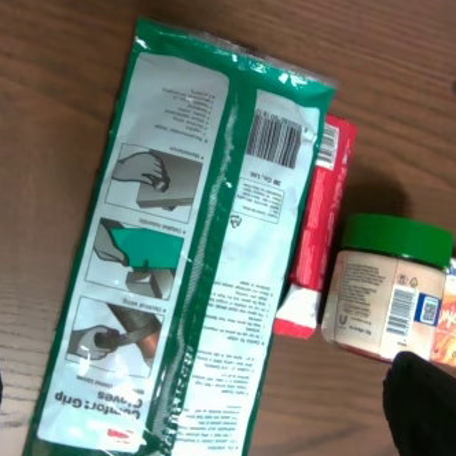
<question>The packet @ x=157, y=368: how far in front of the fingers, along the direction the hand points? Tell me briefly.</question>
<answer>12.7 cm from the fingertips.</answer>
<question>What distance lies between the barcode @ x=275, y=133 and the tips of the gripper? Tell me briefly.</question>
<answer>The gap is 22.0 cm.</answer>
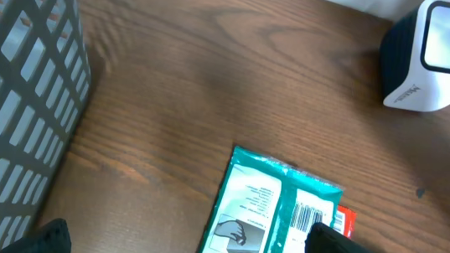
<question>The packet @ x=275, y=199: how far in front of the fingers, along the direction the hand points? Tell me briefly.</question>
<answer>17.6 cm from the fingertips.</answer>
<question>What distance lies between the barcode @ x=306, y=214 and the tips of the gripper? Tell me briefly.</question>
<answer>The gap is 25.3 cm.</answer>
